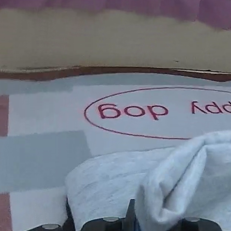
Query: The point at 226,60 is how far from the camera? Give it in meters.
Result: 0.431 meters
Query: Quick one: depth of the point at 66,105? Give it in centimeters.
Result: 28.8 centimeters
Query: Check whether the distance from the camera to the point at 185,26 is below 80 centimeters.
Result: yes
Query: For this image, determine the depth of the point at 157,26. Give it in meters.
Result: 0.377 meters
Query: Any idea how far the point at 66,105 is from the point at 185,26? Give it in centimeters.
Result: 21.6 centimeters
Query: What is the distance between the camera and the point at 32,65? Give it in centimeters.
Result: 36.8 centimeters
